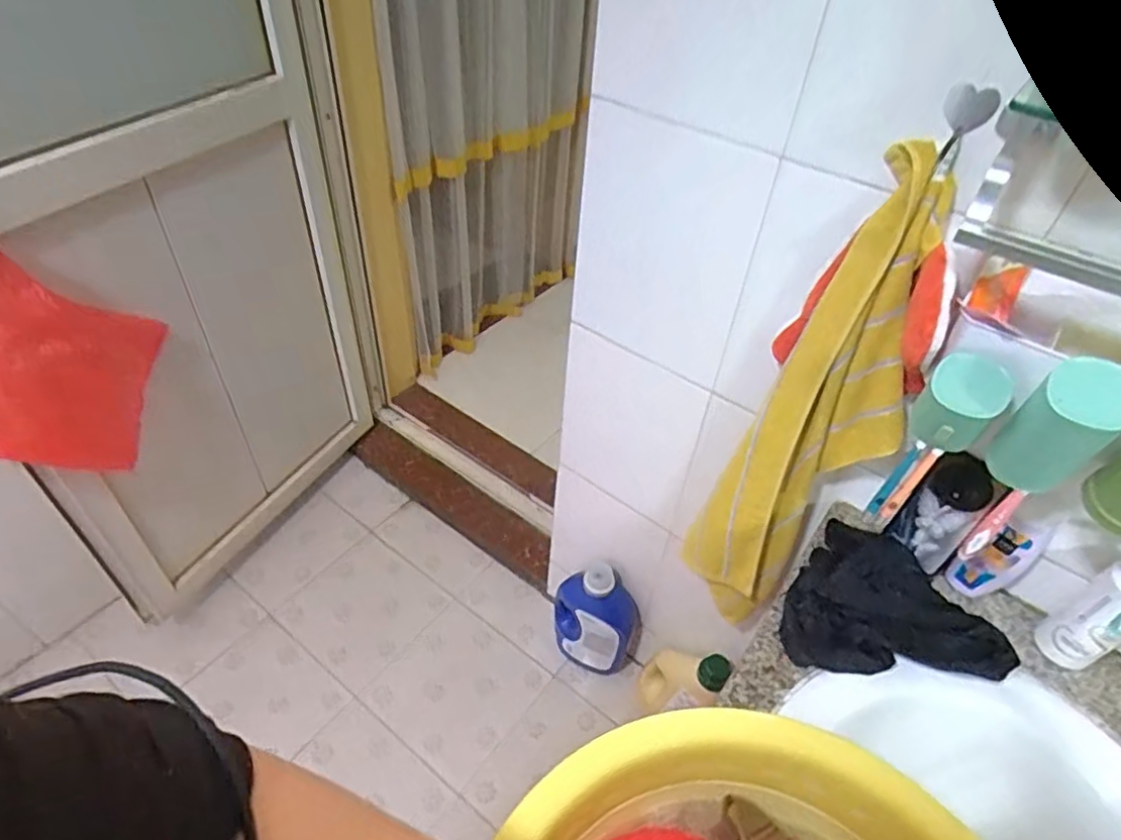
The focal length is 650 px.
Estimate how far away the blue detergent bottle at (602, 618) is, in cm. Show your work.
Opposite edges: (598, 562), (598, 674)
Physical size ≈ 23.6 cm
Size in the image = 674 - 562 = 112 px
Distance from the camera = focal length × physical size / size in the image = 650 × 23.6 / 112 = 137.0 cm
